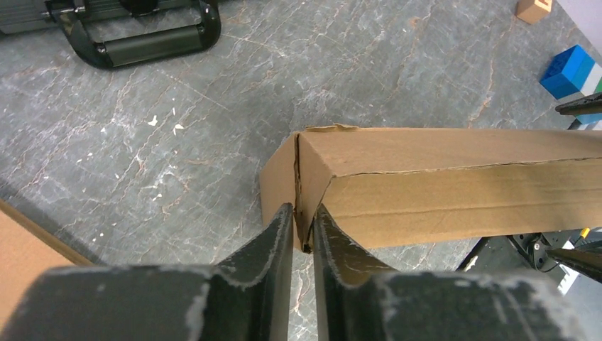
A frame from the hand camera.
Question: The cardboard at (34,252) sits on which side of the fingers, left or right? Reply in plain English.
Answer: To grasp the cardboard at (34,252), the jaws have to slide left.

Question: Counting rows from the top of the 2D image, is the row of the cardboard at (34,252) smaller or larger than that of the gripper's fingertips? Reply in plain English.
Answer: The row number is larger for the cardboard at (34,252).

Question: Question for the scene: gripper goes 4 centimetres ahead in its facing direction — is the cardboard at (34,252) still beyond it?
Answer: nope

